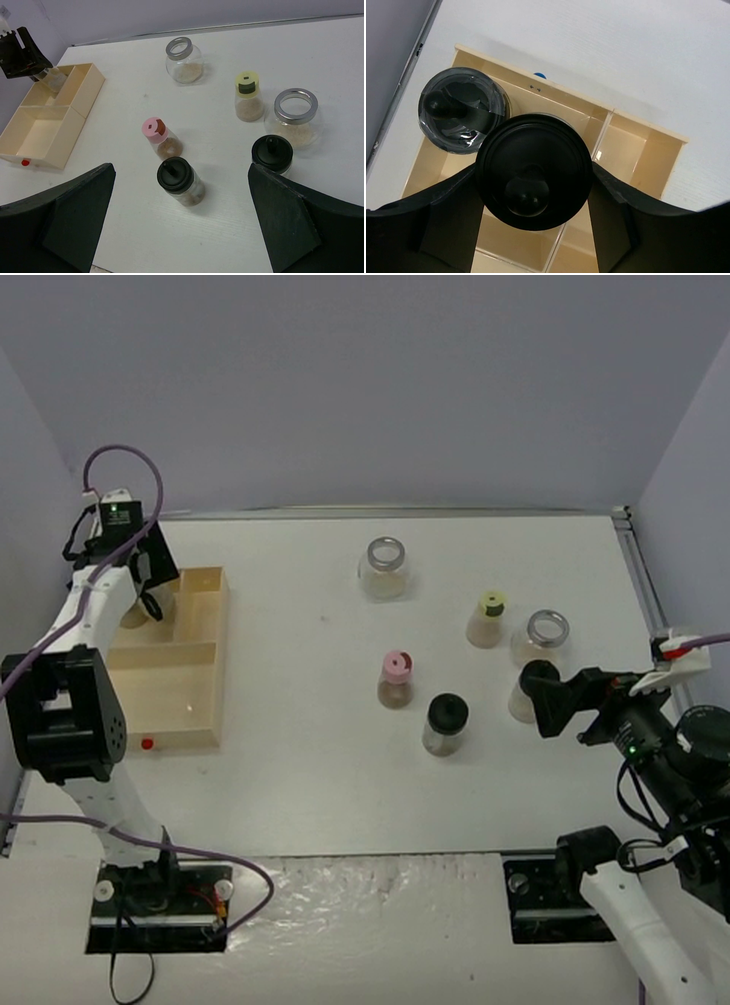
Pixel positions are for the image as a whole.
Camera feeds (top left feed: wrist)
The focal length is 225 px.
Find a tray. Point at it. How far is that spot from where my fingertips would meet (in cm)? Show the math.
Where the fingertips would meet: pixel (180, 167), depth: about 14.9 cm
Tray: pixel (34, 133), depth: about 72.5 cm
Ahead = object depth - fingertip depth = 72.5 - 14.9 = 57.6 cm
Right of the fingertips: about -47.6 cm
Down from the fingertips: about -2.6 cm
Total distance = sqrt(ahead^2 + right^2 + down^2) = sqrt(57.6^2 + (-47.6)^2 + (-2.6)^2) = 74.8 cm
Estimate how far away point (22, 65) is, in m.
0.567
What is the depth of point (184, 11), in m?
0.721
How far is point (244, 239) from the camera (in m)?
0.396
